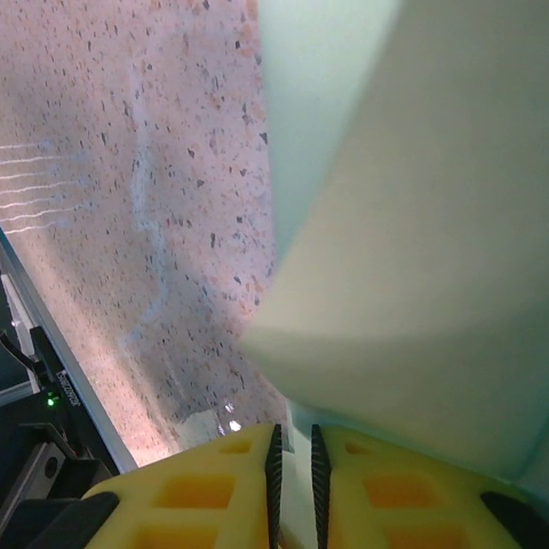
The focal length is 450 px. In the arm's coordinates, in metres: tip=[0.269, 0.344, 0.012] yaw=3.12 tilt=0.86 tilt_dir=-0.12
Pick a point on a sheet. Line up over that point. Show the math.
Sheet: pixel (462, 230)
Spot straight below the gripper: (328, 426)
Error right in the image ≈ 0.024 m
Error up in the image ≈ 0.050 m
Image right, in the arm's axes = (cos(yaw), sin(yaw)) = (cos(3.12), sin(3.12)) = (-1.000, 0.022)
Image up, in the arm's axes = (-sin(yaw), cos(yaw)) = (-0.022, -1.000)
Move = error right · image right + error up · image up = 0.024 · (-1.000, 0.022) + 0.050 · (-0.022, -1.000) = (-0.025, -0.049) m
New position = tip + move = (0.269, 0.344) + (-0.025, -0.049) = (0.244, 0.295) m
Distance to move = √((-0.025)² + (-0.049)²) = 0.055 m
Already lined up (within 0.02 m)? 0.055 ≥ 0.02, so no
